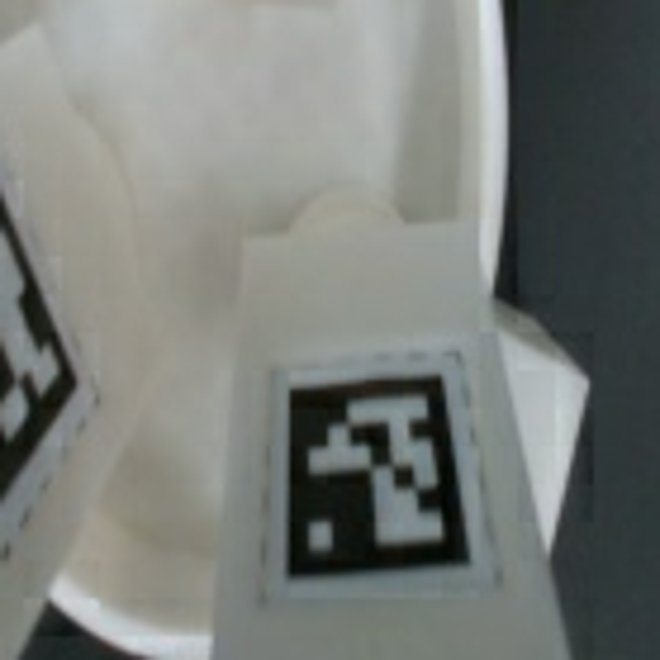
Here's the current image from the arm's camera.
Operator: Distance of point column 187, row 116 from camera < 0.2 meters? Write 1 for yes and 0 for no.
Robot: 1
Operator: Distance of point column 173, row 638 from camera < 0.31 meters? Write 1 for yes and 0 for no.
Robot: 1
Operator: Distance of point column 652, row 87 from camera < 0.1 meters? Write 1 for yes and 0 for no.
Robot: 0
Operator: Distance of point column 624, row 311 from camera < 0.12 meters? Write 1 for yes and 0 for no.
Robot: 0
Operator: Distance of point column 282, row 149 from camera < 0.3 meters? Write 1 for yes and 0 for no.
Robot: 1
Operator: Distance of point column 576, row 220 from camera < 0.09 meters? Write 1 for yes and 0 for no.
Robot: 0
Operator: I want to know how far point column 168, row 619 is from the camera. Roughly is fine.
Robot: Point column 168, row 619 appears at a camera distance of 0.14 meters.
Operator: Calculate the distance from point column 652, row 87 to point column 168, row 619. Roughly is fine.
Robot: The estimated distance from point column 168, row 619 to point column 652, row 87 is 0.12 meters.
